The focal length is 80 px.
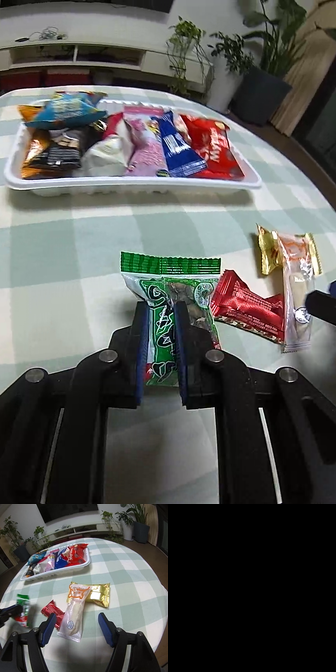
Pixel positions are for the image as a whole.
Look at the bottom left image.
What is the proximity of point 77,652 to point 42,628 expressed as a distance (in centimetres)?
8.4

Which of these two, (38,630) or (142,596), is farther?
(142,596)

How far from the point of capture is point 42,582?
0.235m

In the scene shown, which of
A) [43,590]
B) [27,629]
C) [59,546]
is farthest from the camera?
[59,546]

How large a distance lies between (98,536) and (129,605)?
79.43 inches

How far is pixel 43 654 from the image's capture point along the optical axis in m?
0.102

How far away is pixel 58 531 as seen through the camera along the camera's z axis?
4.670 feet

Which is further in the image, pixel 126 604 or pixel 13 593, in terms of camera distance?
pixel 13 593

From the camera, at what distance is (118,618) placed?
13.1cm

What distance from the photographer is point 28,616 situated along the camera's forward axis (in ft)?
0.536

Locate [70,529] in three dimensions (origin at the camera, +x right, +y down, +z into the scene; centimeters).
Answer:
(-28.8, -149.3, 156.1)

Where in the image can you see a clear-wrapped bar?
(74,612)

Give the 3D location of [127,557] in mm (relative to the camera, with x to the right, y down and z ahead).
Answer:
(163, -116, 246)

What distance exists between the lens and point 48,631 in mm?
76

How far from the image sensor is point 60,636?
12.7cm

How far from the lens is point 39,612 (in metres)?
0.167

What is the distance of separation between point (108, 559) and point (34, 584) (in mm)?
269

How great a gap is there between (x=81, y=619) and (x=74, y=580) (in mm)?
111
